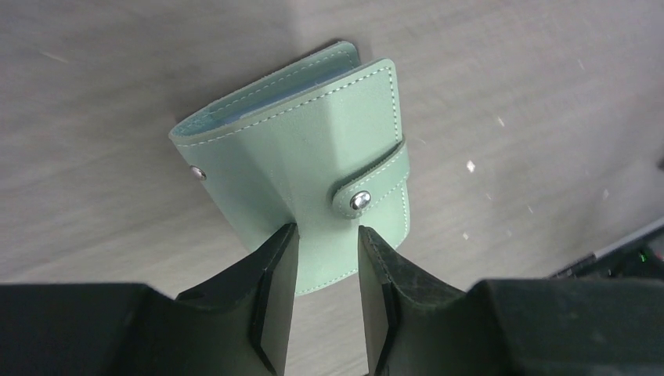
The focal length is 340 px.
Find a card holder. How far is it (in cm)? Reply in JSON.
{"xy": [294, 149], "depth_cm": 12.4}
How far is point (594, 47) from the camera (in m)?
0.185
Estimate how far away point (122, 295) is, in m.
0.033
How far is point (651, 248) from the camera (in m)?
0.396
